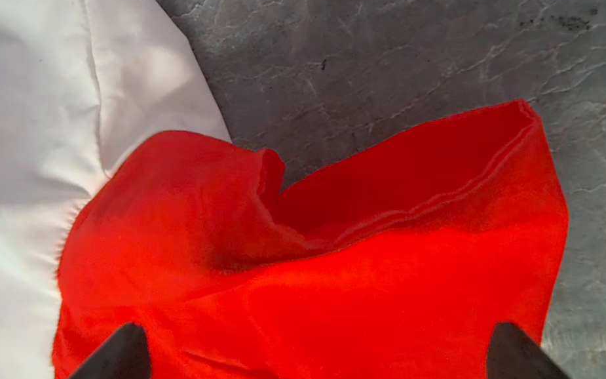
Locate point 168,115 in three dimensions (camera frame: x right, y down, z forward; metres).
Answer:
(-0.069, -0.037, 0.228)

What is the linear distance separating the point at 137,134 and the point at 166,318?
0.082m

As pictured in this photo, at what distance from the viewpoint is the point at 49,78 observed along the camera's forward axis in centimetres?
22.5

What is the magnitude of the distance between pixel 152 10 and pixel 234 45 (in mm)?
48

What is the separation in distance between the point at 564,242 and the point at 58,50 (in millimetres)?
248

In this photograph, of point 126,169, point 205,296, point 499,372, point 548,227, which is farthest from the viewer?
point 126,169

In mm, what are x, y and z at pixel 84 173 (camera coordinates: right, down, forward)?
(-105, -9, 219)

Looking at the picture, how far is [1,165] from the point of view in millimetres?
219

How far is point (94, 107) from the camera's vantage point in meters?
0.219

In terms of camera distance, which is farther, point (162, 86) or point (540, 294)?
point (162, 86)

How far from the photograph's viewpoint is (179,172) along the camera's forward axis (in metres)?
0.194

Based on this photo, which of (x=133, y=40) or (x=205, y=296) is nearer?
(x=205, y=296)

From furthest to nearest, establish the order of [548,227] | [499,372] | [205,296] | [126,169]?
[126,169] > [205,296] > [548,227] > [499,372]

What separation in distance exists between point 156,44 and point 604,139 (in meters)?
0.211

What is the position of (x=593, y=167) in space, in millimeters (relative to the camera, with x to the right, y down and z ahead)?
(116, -9, 174)

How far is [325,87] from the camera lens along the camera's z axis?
21.4 cm

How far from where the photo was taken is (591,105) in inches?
6.63

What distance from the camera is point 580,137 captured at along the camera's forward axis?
17.3cm

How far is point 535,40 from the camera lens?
0.557 ft

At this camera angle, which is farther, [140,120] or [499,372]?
[140,120]

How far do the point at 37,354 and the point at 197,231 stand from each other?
133mm

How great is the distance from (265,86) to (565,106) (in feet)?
0.457

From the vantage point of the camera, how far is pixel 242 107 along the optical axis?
0.780 feet
